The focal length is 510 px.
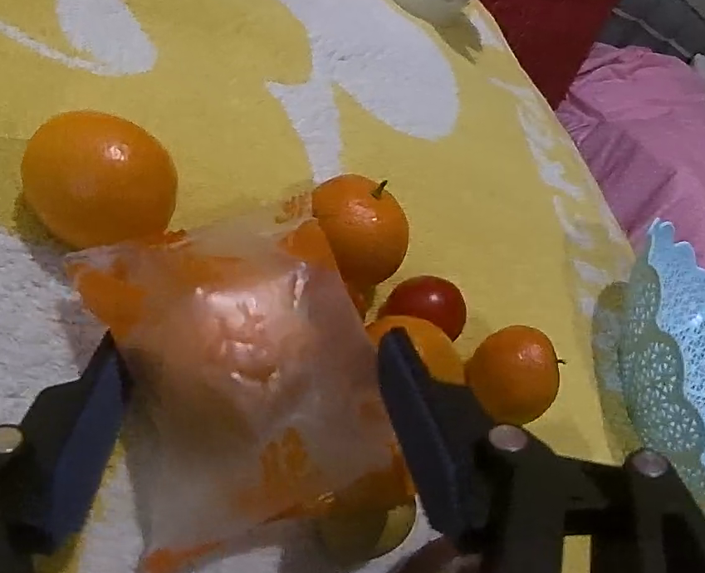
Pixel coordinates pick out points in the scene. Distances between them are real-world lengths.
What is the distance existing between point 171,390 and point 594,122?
1.461 metres

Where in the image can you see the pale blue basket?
[685,382]

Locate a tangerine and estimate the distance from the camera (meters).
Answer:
(361,228), 0.165 meters

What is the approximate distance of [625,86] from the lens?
1.308 m

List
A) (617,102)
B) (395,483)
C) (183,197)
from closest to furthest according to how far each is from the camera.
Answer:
1. (395,483)
2. (183,197)
3. (617,102)

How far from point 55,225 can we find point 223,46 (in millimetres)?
136

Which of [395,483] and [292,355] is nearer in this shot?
[292,355]

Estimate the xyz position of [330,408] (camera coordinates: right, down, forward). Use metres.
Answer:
(-0.004, 0.025, 0.105)

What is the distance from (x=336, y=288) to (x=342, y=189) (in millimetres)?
63

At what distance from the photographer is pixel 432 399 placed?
0.095 metres

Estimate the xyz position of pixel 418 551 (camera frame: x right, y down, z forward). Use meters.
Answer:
(0.025, 0.088, 0.152)

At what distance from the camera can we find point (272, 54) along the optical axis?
23.1 centimetres

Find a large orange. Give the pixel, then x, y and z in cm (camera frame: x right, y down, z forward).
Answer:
(100, 178), at (-6.3, -2.6, 11.4)

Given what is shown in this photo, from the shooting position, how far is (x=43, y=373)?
4.40 inches

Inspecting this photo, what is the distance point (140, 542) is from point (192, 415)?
0.143 feet

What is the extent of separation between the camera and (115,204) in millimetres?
118

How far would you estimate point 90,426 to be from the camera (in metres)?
0.084

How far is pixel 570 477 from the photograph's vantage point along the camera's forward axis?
80 mm

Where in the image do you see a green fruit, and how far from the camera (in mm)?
[365,531], 128 mm

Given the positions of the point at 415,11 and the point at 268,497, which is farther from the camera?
the point at 415,11

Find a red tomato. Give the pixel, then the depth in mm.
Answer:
[428, 307], 178 mm

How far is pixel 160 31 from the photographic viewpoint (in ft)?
0.626
